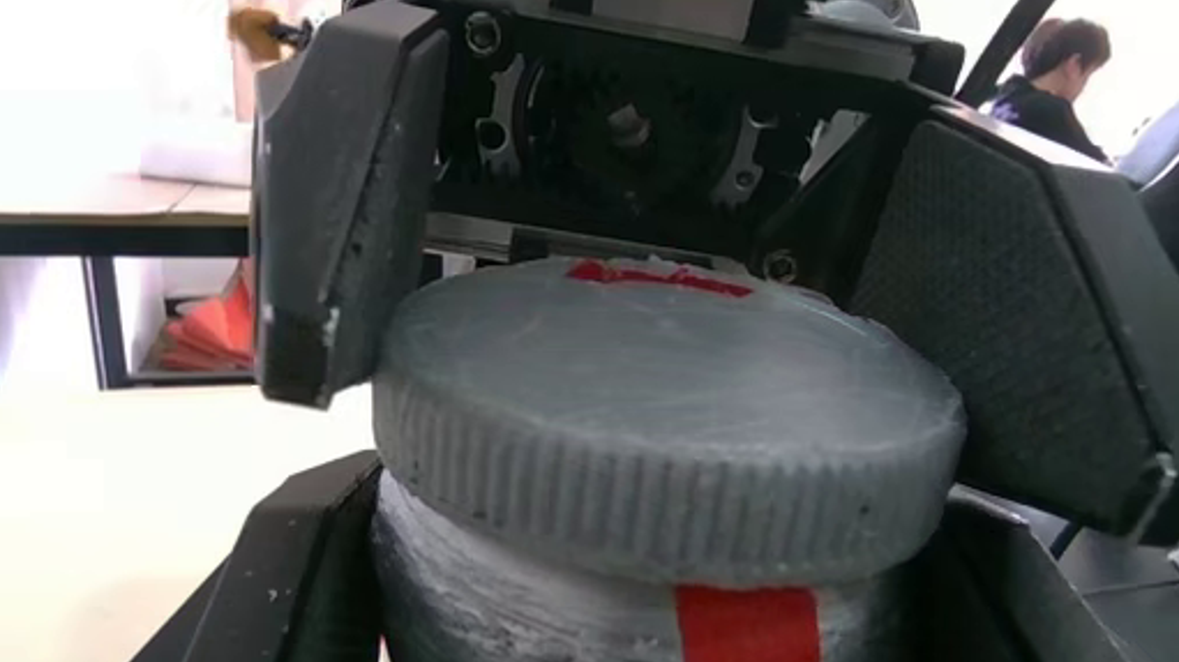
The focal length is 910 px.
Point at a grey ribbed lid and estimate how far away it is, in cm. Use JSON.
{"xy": [677, 427], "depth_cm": 6.3}
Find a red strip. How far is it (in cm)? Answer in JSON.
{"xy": [748, 640], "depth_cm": 6.5}
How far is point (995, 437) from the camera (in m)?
0.07
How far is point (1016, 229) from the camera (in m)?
0.07
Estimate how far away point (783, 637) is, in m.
0.07
